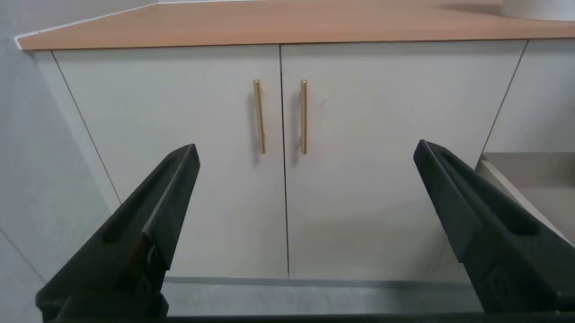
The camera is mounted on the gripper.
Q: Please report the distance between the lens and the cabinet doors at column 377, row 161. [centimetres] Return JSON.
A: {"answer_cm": 61.1}
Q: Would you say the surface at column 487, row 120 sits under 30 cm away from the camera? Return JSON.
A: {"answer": false}
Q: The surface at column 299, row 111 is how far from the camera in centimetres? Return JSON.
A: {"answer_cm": 55.1}
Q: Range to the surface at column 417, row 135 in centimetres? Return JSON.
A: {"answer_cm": 56.9}
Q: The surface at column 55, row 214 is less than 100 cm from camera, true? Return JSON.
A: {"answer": true}
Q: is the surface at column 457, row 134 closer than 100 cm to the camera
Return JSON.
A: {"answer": true}
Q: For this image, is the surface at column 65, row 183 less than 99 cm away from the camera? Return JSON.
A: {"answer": true}
